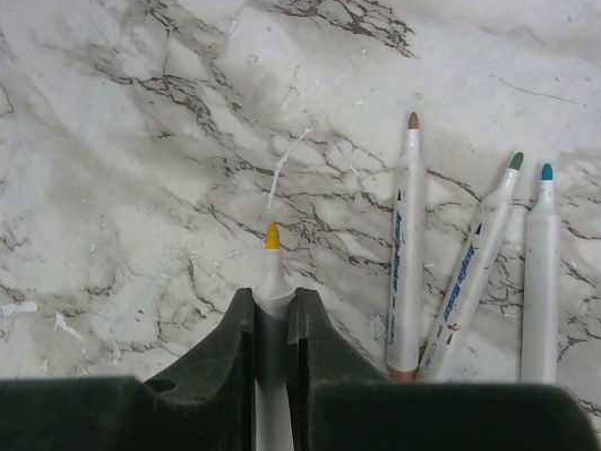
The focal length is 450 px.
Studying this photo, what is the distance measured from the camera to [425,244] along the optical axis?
189mm

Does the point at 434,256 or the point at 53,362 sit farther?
the point at 53,362

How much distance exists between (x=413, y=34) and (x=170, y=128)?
0.373 feet

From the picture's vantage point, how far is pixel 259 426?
0.12m

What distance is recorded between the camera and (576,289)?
0.588ft

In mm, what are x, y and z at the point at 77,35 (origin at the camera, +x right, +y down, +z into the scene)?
(-106, -90, 212)

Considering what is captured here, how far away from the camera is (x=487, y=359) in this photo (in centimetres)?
18.7

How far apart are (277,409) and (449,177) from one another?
0.383ft

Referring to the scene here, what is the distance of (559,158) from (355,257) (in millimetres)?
91

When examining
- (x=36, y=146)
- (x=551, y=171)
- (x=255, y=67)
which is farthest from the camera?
(x=36, y=146)

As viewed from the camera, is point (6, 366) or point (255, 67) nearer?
point (255, 67)

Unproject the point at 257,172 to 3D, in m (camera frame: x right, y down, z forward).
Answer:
(-0.019, -0.023, 0.201)

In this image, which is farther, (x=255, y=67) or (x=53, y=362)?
(x=53, y=362)

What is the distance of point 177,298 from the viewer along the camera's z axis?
211 mm

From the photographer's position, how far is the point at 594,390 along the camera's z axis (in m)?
0.18

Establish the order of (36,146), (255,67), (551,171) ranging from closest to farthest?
(551,171) → (255,67) → (36,146)

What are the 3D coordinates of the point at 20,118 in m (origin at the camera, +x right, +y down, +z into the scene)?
(-0.139, -0.053, 0.221)

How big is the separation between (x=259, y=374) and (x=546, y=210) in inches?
4.98

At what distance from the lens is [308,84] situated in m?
0.19

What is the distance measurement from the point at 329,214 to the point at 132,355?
4.71 inches

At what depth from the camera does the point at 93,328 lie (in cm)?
22.0

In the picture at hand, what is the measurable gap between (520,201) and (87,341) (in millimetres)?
212

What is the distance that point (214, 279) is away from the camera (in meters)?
0.21
